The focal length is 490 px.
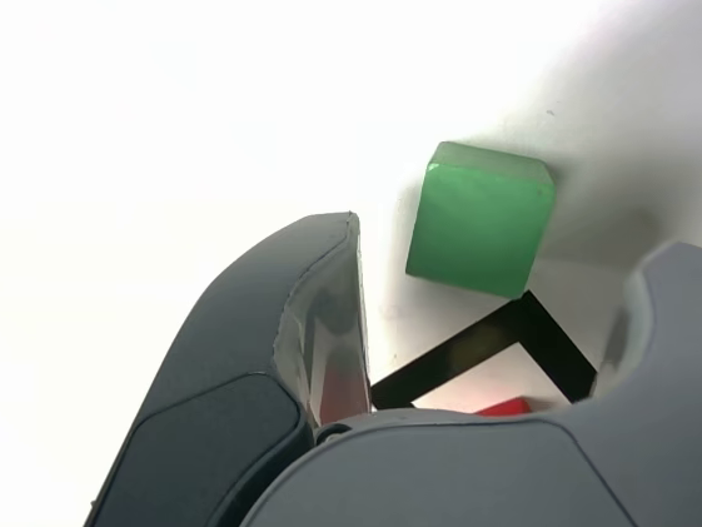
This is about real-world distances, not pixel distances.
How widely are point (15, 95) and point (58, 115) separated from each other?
2.3cm

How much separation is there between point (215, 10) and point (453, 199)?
0.118m

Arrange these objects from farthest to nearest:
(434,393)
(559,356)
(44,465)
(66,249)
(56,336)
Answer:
1. (44,465)
2. (56,336)
3. (66,249)
4. (434,393)
5. (559,356)

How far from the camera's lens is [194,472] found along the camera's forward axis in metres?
0.062

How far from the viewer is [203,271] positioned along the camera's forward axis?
0.237m

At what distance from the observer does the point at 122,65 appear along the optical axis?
8.04 inches

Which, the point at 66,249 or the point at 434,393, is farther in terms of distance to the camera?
the point at 66,249

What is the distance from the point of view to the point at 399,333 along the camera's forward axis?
8.83 inches

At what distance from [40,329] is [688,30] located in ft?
1.099

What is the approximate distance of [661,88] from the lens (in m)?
0.161

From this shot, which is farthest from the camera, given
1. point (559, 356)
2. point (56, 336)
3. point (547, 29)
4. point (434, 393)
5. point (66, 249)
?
point (56, 336)

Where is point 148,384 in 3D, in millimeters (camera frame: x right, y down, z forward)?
(-116, 69, 279)

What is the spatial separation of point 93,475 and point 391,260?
26.6cm

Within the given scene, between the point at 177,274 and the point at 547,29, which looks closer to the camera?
the point at 547,29

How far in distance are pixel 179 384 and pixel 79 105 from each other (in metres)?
0.193

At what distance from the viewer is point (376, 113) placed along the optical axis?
7.36 inches

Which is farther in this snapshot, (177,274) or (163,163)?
(177,274)

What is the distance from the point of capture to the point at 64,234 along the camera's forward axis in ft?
0.818

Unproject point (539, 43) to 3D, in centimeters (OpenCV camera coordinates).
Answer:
(6.4, -7.5, 16.4)

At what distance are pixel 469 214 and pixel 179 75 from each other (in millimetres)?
133

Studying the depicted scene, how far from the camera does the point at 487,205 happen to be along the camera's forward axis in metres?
0.152

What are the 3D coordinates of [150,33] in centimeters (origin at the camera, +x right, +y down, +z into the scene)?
(-8.1, -9.3, 19.6)

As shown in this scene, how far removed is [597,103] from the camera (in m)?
0.167
